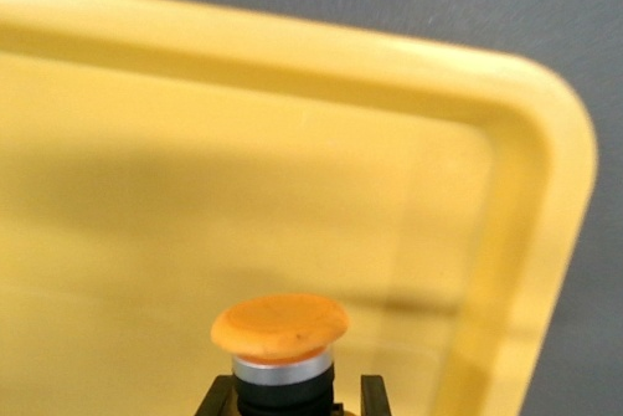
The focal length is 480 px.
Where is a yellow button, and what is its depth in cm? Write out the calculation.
Position in the image: (281, 322)
Edge pixels: (210, 334), (348, 325)
Apparent span = √((348 − 210)² + (334 − 325)²) = 138 px
True span ≈ 3.9 cm
Distance = focal length × true span / apparent span = 480 × 3.9 / 138 = 13.6 cm
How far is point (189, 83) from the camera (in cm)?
17.9
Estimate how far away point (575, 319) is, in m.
0.205
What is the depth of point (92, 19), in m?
0.151
